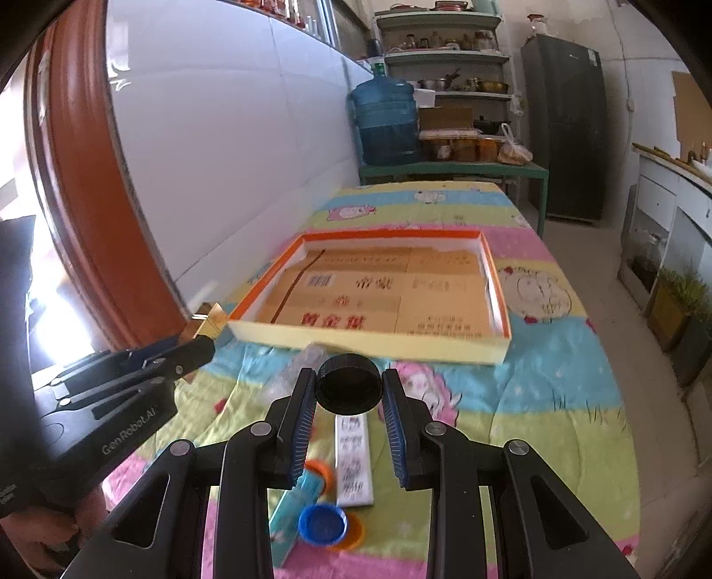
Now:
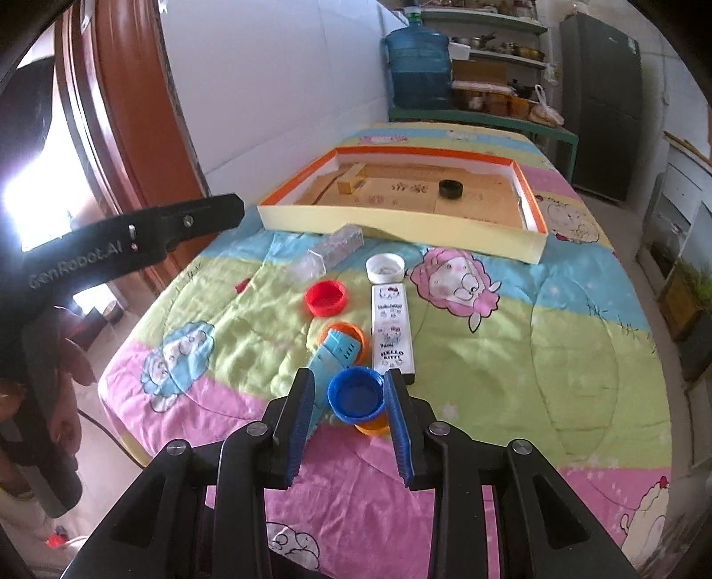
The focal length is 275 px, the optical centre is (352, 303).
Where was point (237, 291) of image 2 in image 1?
[216, 411]
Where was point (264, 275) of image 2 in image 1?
[238, 396]
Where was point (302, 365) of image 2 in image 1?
[279, 491]
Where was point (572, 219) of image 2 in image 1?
[543, 290]
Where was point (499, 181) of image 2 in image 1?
[466, 259]
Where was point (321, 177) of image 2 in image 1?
[290, 269]
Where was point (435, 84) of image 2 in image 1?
[403, 136]
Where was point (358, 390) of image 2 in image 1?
[324, 521]
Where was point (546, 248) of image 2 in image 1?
[512, 342]
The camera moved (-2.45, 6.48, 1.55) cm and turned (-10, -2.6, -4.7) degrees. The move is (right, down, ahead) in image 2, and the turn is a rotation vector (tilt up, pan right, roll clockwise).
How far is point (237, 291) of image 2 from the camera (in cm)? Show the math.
In image 1: (216, 411)
Lens distortion: too large to triangulate
Depth by eye: about 23.9 cm
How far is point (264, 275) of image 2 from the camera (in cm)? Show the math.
In image 1: (238, 396)
Lens distortion: too large to triangulate
Depth by eye: about 24.7 cm
